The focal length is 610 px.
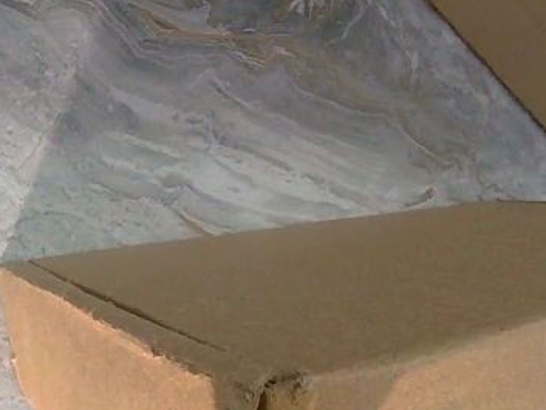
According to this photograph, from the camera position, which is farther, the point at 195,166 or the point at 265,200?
the point at 265,200

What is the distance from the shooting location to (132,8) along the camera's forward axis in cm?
23.5

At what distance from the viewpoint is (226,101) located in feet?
0.854

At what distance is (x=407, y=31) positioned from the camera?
32.0 centimetres

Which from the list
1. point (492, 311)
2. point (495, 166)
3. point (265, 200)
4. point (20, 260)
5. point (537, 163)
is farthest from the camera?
point (537, 163)

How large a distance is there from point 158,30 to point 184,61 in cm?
1.5

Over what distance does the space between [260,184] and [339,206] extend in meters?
0.048

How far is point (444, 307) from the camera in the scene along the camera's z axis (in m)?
0.126

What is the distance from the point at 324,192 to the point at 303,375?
0.208 meters

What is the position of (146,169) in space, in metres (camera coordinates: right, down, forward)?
(-0.050, -0.014, 0.241)

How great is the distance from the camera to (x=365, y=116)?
0.307 metres

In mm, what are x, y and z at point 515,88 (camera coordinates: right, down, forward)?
(145, -69, 372)

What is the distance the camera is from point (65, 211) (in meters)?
0.223

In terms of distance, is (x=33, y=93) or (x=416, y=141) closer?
(x=33, y=93)

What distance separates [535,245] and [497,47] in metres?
0.204

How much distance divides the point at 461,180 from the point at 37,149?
0.771 feet

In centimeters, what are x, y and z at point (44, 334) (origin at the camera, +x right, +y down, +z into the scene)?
(-6.6, 3.7, 17.1)

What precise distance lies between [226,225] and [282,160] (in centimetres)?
4.1

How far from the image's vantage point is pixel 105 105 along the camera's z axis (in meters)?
0.231

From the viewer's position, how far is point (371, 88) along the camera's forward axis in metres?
0.308

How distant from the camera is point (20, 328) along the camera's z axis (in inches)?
7.64

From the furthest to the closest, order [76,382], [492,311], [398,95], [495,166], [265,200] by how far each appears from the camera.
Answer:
[495,166] > [398,95] > [265,200] > [76,382] > [492,311]

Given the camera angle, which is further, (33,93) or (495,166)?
(495,166)
